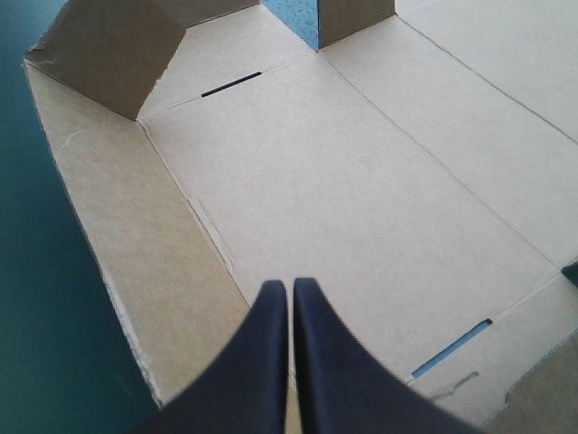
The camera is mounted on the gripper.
1. Does this frame include the base panel? Yes or no?
yes
